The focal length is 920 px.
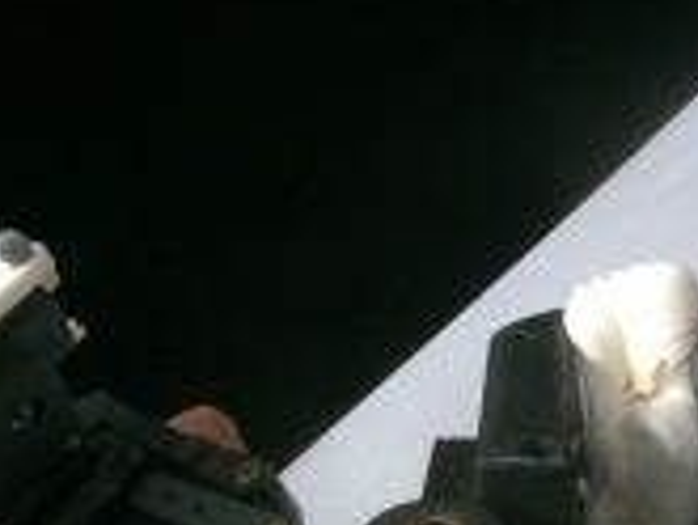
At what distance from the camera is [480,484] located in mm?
75

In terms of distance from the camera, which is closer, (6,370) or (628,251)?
(6,370)

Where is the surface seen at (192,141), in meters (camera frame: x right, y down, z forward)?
(-0.154, -0.123, 1.019)

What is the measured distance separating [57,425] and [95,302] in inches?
33.69

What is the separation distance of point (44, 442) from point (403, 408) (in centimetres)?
29.3

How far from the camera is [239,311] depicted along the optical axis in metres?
1.07

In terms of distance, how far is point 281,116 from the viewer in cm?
101.9

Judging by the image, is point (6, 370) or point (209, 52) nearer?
point (6, 370)

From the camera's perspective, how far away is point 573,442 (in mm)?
78

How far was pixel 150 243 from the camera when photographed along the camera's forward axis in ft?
3.42

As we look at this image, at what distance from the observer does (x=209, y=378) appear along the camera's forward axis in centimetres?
108.7

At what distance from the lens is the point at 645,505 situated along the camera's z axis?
9.1 centimetres

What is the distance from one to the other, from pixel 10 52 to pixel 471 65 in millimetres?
460

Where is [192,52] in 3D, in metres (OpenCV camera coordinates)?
(-0.149, -0.209, 1.000)

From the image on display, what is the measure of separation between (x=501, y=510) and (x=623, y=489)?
0.080ft

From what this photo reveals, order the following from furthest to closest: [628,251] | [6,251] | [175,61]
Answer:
[175,61] → [628,251] → [6,251]

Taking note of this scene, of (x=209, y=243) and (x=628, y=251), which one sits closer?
(x=628, y=251)

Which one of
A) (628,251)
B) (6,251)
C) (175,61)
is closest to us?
(6,251)

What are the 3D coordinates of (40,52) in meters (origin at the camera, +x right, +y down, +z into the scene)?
(-0.291, -0.201, 0.996)

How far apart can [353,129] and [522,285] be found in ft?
1.83

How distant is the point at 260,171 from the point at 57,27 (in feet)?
0.76

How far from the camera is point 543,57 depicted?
105.0 cm

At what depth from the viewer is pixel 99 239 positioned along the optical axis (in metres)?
1.04
